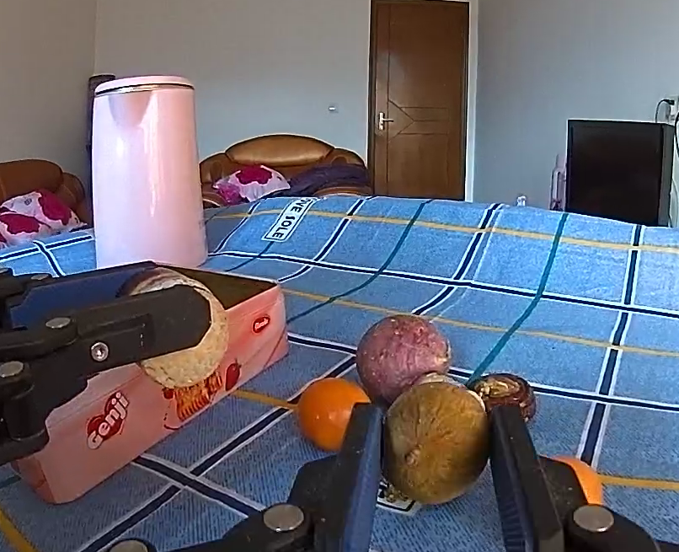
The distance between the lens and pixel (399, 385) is 10 in.
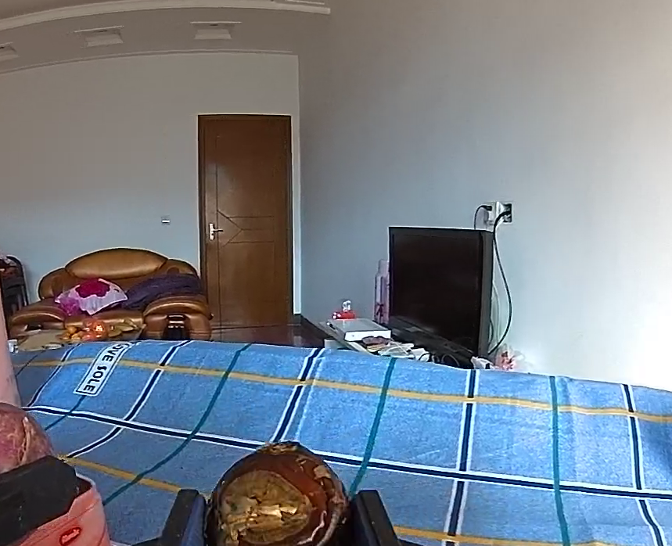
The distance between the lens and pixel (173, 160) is 165 in.
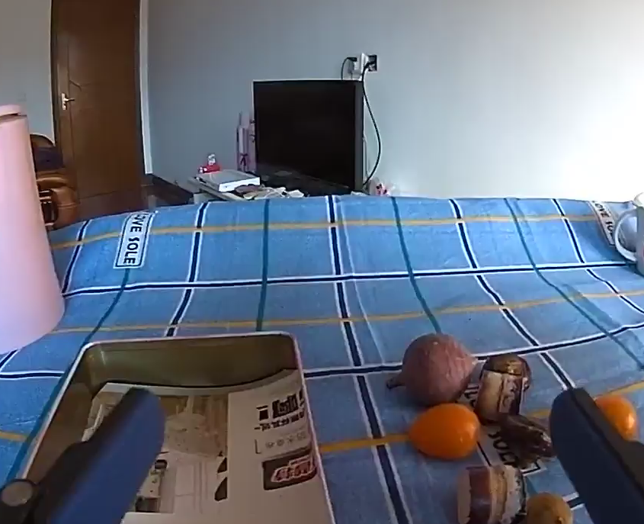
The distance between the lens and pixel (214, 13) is 109 in.
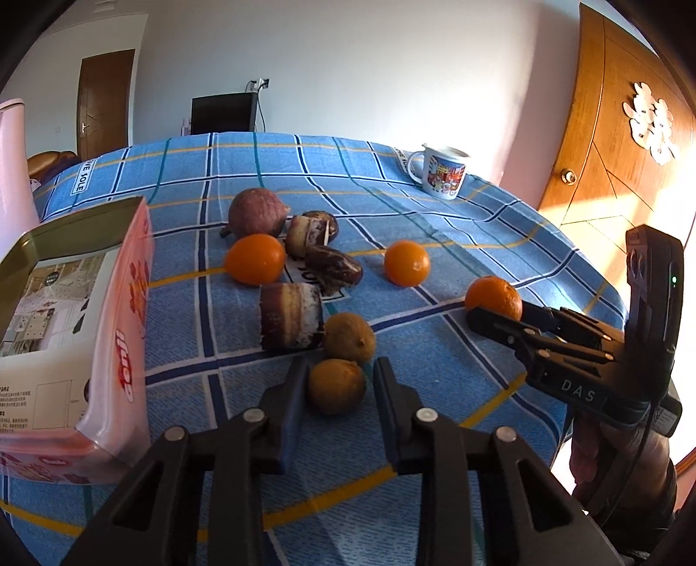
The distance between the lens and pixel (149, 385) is 4 in.
